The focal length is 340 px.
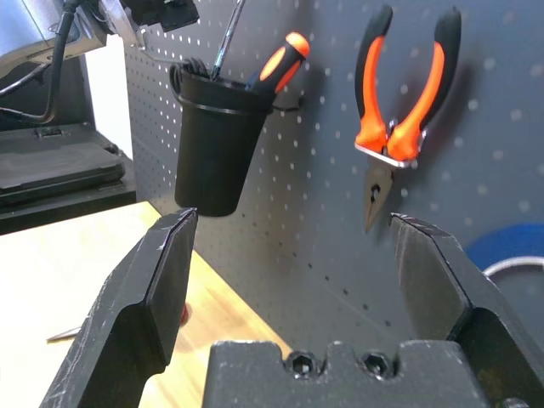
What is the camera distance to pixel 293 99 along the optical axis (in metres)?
0.331

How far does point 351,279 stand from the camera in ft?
1.052

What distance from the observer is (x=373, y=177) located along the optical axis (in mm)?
254

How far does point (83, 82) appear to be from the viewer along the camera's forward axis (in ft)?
4.627

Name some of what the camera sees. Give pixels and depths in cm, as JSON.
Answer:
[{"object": "orange-handled screwdriver", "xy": [285, 55], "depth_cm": 27.2}]

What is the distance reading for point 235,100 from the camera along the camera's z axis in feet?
0.867

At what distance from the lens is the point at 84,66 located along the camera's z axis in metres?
1.350

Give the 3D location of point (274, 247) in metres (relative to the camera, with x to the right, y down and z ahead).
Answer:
(0.009, 0.056, 0.406)

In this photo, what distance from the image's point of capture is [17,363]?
1.194ft

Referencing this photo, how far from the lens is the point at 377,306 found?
0.303m

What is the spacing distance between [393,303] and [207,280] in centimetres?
30.7

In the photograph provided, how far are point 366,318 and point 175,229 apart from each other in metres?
0.263

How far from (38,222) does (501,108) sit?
0.952m

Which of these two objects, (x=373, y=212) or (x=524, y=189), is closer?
(x=524, y=189)

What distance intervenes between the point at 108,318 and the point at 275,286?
35.8cm

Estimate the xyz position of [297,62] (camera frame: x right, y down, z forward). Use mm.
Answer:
(26, -115, 277)

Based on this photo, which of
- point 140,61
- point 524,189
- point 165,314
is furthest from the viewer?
point 140,61
